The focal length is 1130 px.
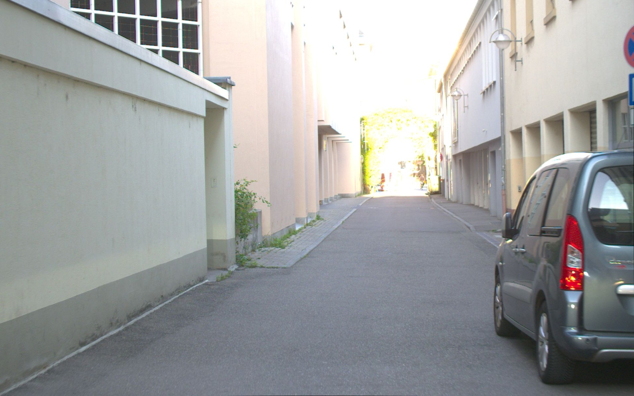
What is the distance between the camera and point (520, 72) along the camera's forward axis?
3138 centimetres

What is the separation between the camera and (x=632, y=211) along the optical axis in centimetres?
799

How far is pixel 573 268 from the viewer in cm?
810

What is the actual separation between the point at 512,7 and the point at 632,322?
1024 inches

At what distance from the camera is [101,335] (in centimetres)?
1042

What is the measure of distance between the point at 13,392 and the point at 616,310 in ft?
14.1

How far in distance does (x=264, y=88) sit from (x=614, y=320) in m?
17.1

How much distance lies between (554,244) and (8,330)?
4019mm

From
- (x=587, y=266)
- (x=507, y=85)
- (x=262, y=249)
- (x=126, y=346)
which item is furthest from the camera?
(x=507, y=85)

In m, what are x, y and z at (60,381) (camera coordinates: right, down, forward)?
(-1.91, 1.40, 8.51)

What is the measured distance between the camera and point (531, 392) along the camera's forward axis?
826cm

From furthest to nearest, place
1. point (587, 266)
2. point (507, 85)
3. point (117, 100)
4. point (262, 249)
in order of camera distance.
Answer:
point (507, 85) > point (262, 249) > point (117, 100) > point (587, 266)

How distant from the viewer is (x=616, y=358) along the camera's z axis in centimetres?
791

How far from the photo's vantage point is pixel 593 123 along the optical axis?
70.4 feet

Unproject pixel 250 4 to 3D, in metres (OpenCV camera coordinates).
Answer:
(-1.39, -4.08, 24.49)

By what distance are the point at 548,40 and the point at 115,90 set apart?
16347mm

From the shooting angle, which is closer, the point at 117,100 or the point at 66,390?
the point at 66,390

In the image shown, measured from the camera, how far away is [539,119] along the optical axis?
27.3m

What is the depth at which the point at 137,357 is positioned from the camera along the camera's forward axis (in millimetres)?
9808

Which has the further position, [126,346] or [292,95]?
[292,95]

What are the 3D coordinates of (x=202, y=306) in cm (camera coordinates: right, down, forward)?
(-133, 133, 1349)

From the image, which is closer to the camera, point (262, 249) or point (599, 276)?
point (599, 276)

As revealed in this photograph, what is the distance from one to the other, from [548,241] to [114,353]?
3973mm
